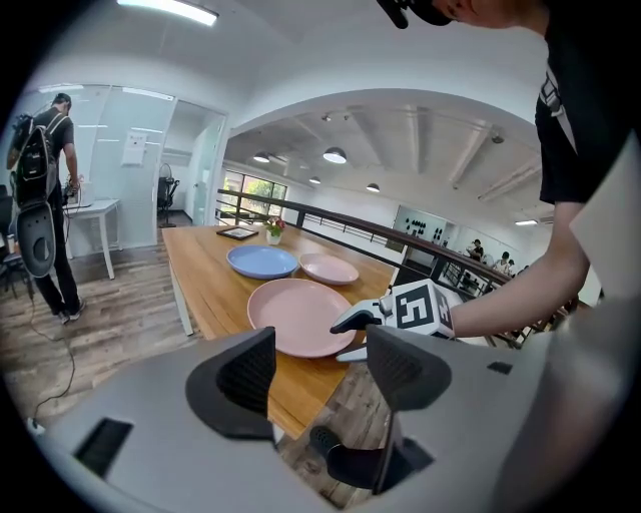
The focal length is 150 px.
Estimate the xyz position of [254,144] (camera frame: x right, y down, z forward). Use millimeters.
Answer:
(-2344, -3931, 4373)

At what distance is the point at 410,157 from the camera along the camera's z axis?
157.83 inches

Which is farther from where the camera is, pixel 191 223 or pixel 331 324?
pixel 191 223

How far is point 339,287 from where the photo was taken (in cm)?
51.1

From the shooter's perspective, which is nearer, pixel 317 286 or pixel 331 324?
pixel 331 324

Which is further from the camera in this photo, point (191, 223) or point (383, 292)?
point (191, 223)

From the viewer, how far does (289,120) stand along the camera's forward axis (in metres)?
3.30

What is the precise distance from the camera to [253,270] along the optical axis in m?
0.47

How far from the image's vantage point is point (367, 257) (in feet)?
3.29

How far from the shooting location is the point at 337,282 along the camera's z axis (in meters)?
0.50

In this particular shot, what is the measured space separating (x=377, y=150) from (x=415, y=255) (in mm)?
3783

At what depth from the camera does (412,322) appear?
0.16 m

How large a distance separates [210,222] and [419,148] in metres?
5.53

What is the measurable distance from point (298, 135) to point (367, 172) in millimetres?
3052

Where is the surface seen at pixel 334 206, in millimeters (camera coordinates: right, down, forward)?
(578, -2255, 6723)

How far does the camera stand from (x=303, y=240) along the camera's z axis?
982mm

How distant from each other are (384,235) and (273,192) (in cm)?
636.6

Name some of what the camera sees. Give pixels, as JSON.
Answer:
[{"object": "person", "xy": [70, 263]}]
